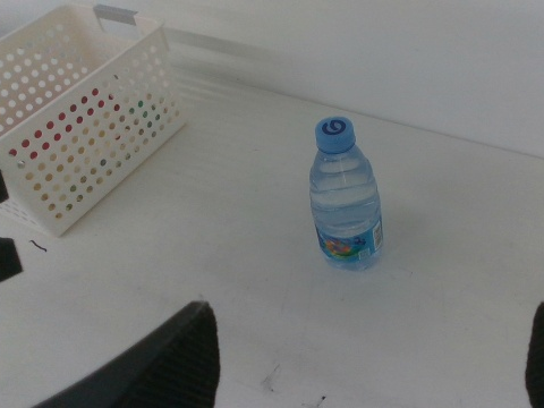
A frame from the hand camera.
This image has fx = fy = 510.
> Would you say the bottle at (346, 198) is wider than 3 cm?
Yes.
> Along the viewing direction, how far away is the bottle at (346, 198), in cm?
43.4 cm.
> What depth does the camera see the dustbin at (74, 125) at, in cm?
53.7 cm.
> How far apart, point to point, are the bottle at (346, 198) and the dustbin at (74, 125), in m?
0.311 m.
